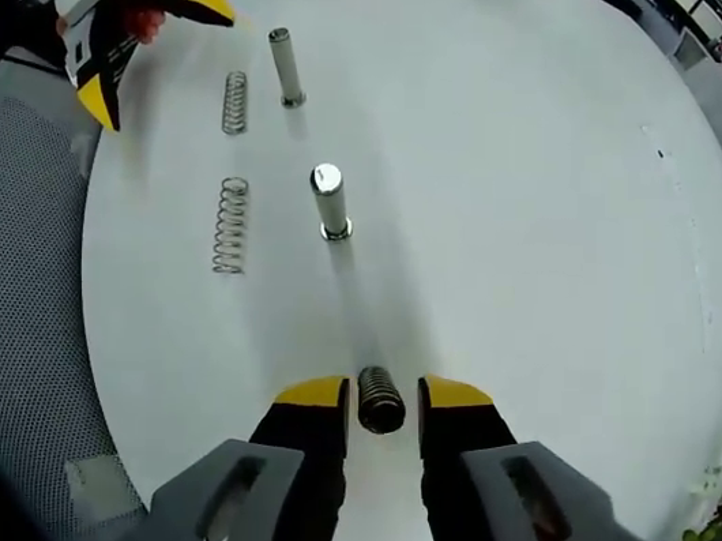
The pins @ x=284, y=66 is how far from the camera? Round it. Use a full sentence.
The pins @ x=284, y=66 lie at roughly 13cm from the camera.
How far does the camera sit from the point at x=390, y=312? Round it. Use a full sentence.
The point at x=390, y=312 has a depth from the camera of 14cm.
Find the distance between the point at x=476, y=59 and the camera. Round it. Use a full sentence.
The distance from the camera to the point at x=476, y=59 comes out to 18cm.
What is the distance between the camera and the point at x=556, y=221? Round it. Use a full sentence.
The point at x=556, y=221 sits 16cm from the camera.
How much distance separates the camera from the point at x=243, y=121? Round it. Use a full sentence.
In this image, the depth of the point at x=243, y=121 is roughly 17cm.
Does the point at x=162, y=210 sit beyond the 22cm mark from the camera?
No.
